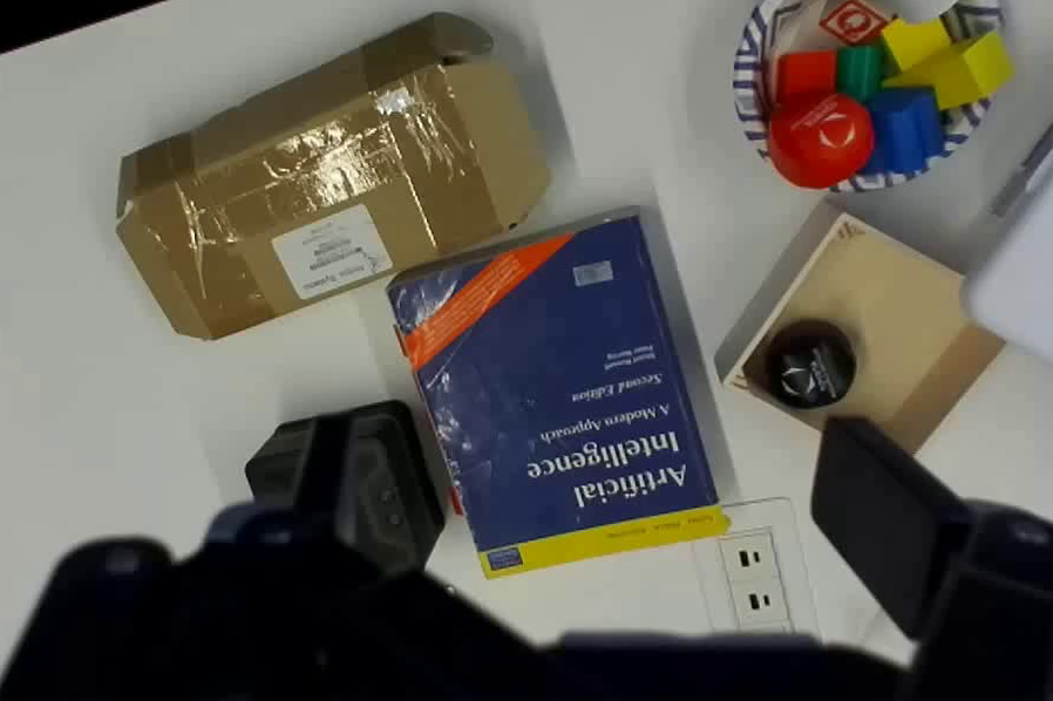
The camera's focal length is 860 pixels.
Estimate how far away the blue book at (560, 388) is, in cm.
62.6
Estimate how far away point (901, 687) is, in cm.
7.9
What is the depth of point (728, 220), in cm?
59.4
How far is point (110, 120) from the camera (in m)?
0.658
